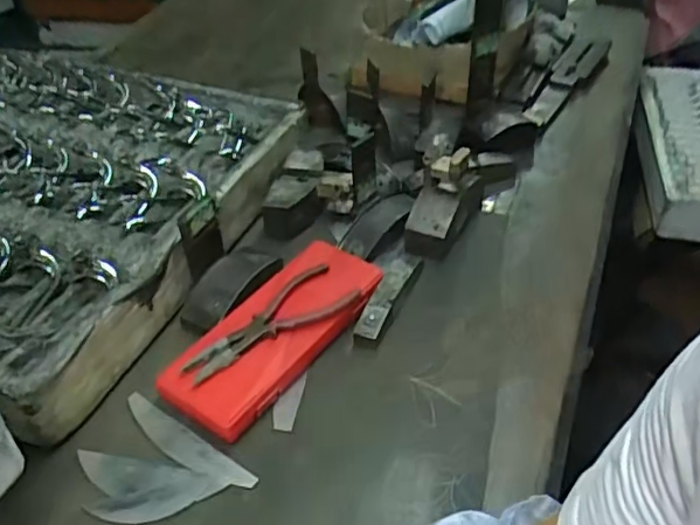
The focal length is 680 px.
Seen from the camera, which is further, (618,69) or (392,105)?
(618,69)

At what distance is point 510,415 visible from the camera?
639 mm

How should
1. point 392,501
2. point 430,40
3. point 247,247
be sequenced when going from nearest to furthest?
point 392,501 < point 247,247 < point 430,40

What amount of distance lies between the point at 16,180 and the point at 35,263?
0.16 m

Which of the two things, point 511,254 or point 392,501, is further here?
point 511,254

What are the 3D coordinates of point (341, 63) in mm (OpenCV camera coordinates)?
(-15, -365, 1259)

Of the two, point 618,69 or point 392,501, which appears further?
point 618,69

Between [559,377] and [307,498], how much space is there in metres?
0.27

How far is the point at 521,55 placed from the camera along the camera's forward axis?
1.23m

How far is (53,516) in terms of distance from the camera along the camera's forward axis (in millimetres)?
563

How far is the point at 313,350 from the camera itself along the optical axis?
2.242 ft

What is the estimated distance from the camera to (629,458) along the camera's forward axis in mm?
312

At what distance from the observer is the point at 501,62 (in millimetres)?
1127

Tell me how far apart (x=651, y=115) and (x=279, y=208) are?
98.1 cm

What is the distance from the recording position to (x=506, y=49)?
113.3 centimetres

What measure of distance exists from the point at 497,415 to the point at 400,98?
60.7cm

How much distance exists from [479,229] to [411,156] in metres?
0.18

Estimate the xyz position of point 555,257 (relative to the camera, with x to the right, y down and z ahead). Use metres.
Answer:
(0.271, -0.006, 0.900)

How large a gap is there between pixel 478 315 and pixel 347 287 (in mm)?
148

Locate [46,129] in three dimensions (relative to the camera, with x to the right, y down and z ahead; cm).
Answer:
(-38.6, -16.9, 87.1)

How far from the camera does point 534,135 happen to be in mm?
1046

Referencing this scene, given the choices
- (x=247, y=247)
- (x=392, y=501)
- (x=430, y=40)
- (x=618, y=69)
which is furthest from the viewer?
(x=618, y=69)

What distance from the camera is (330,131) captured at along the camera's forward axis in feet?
3.36
